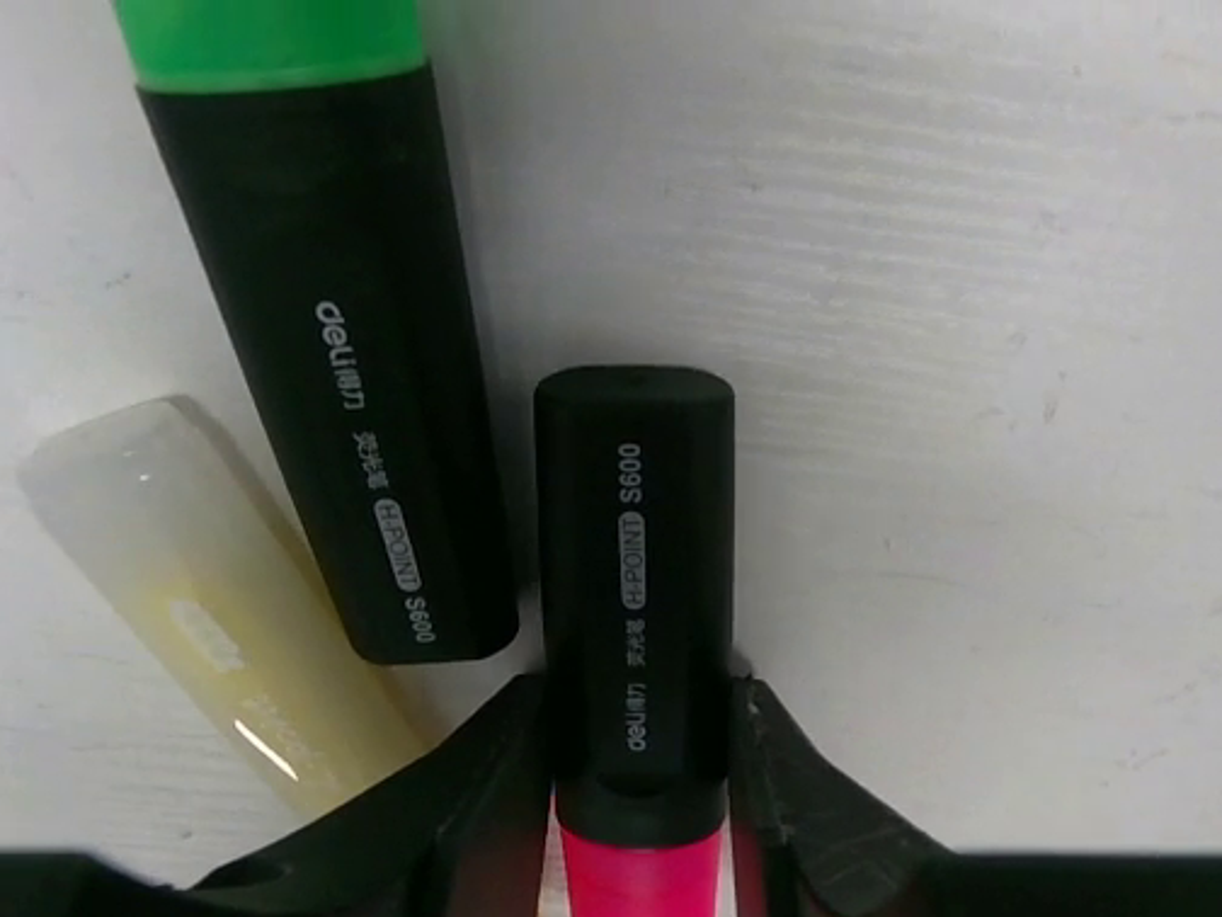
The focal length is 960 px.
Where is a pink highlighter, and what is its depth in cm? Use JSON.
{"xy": [636, 442], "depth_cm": 11.4}
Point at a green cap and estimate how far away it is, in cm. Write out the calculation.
Location: (195, 47)
Edges: (129, 46), (423, 46)
Size in pixels = 423 - 129 = 294 px
Actual size ≈ 2.6 cm
Depth = focal length * actual size / size in pixels = 960 * 2.6 / 294 = 8.5 cm
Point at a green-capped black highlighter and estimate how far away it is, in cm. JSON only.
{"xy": [292, 110], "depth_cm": 8.6}
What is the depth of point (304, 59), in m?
0.084
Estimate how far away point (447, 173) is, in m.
0.099
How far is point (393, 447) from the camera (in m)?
0.110
